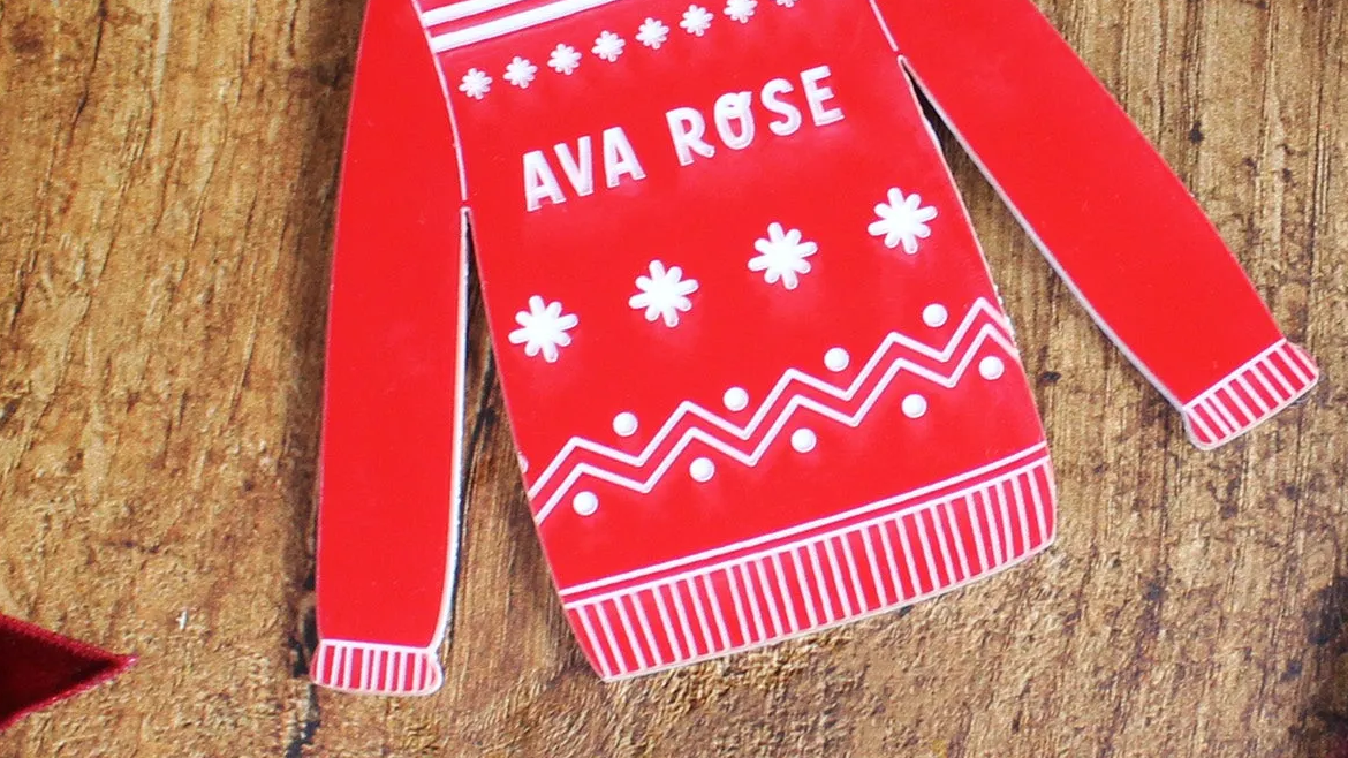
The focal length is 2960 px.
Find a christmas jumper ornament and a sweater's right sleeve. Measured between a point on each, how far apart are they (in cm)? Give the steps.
Christmas jumper ornament: pixel (721, 240), depth: about 26.8 cm
Sweater's right sleeve: pixel (394, 369), depth: about 27.2 cm
Offset across the image: about 3.2 cm
Depth offset = 27.2 - 26.8 = 0.4 cm
Straight-line distance = sqrt(offset across the image^2 + depth offset^2) = sqrt(3.2^2 + 0.4^2) = 3.2 cm
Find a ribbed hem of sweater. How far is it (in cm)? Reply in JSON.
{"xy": [818, 574], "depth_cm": 26.7}
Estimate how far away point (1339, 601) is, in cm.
27.1
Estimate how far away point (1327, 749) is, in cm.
27.0
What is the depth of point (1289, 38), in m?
0.275
